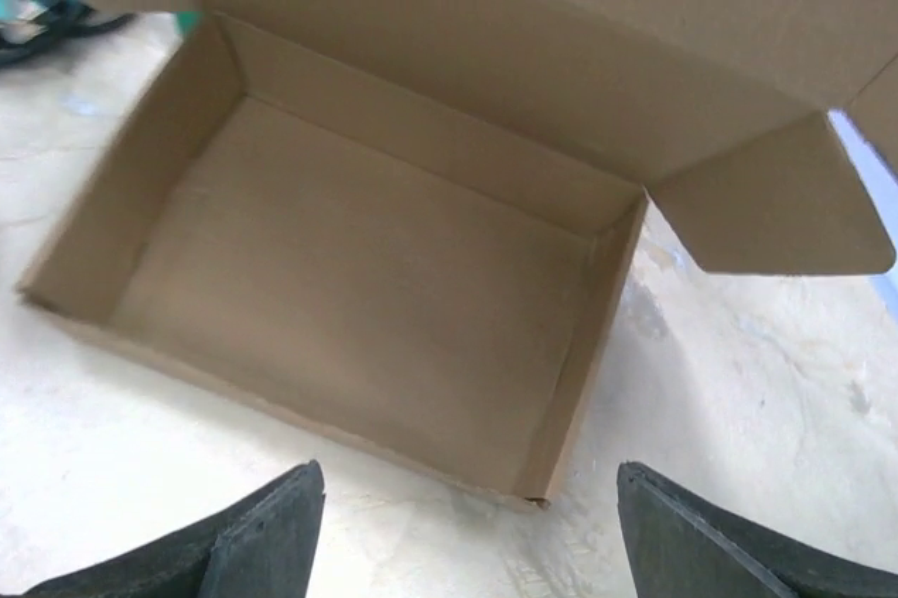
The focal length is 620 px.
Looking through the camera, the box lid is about 22cm away.
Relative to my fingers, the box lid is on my right.
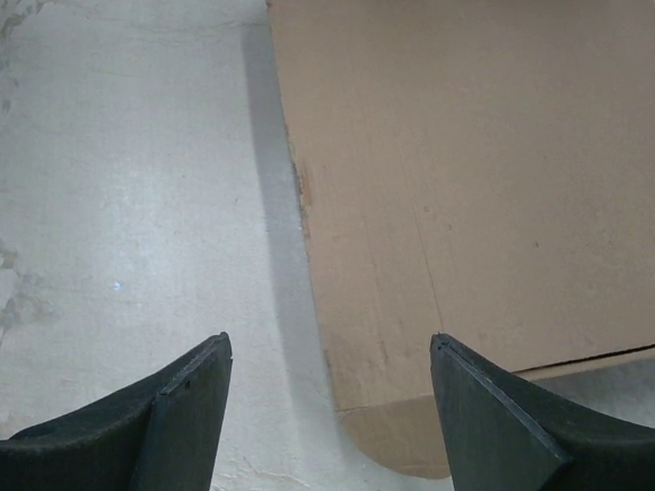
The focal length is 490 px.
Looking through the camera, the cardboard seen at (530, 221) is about 26cm away.
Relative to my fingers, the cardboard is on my right.
